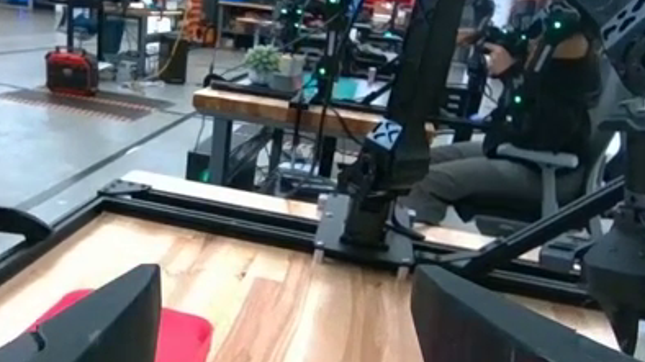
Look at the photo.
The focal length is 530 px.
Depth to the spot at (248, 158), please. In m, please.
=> It's roughly 2.18 metres from the lens.
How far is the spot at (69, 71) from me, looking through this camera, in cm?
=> Estimated at 491 centimetres.
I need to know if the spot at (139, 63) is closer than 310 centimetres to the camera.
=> no
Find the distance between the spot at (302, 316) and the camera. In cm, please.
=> 58 centimetres from the camera.
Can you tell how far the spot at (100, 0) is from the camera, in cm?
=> About 465 centimetres.
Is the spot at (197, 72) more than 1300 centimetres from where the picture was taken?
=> no
